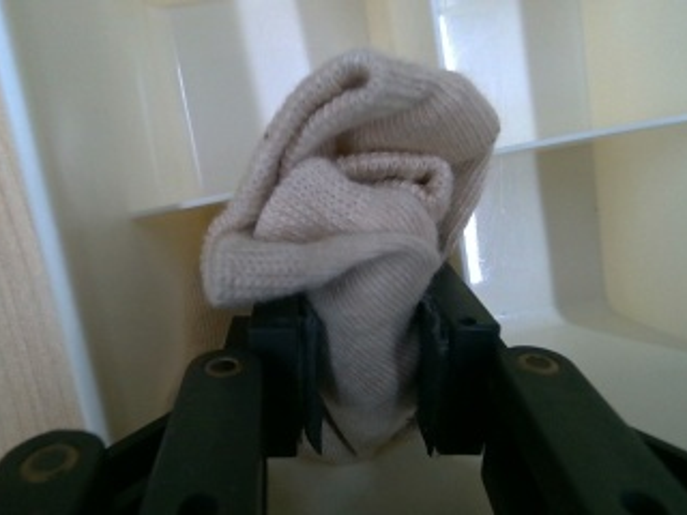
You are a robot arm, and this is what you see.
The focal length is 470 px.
| the point at [477, 226] depth | 147 mm |
| the point at [18, 254] camera depth | 129 mm |
| depth to the point at [546, 368] | 70 mm |
| the point at [520, 280] compared to the point at [587, 471], nearer | The point at [587, 471] |
